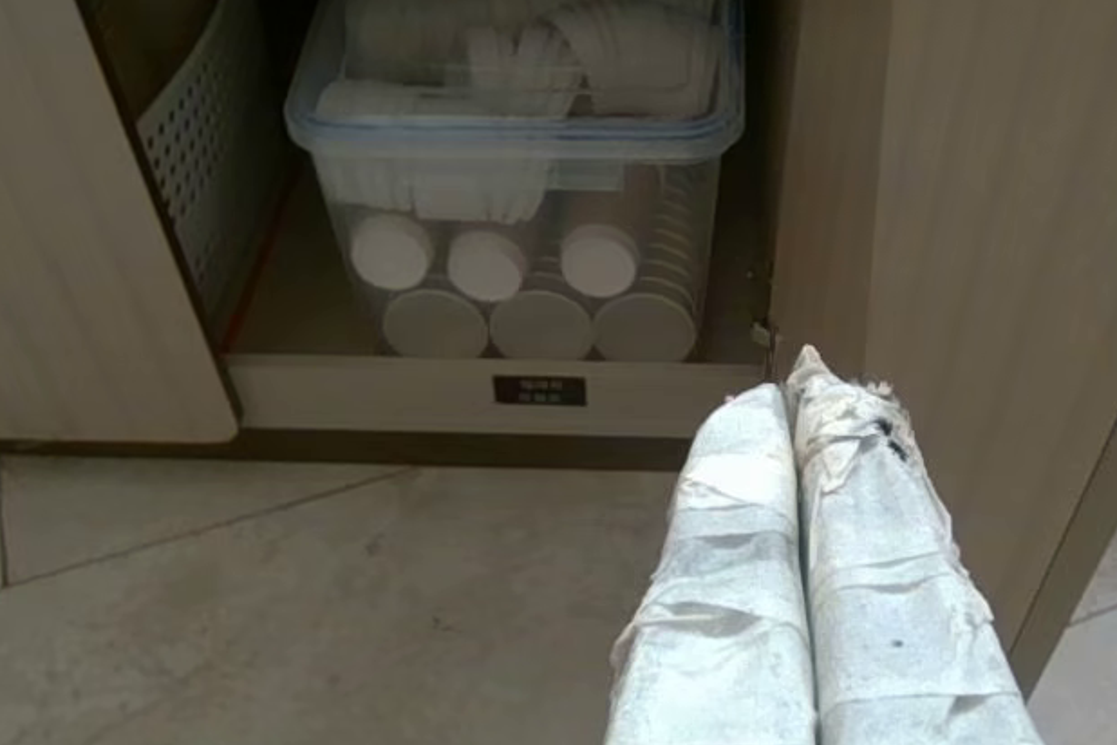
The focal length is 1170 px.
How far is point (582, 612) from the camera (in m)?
0.893
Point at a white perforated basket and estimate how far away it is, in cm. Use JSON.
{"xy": [214, 141], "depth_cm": 90.7}
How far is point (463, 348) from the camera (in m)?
0.922
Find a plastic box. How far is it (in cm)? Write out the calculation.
Position in the image: (512, 109)
Opposite edges: (290, 128), (741, 128)
Size in the image = 741 - 290 = 451 px
Actual size ≈ 29.9 cm
Distance from the camera = focal length * actual size / size in the image = 1170 * 29.9 / 451 = 77.6 cm
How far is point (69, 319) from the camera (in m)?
0.813
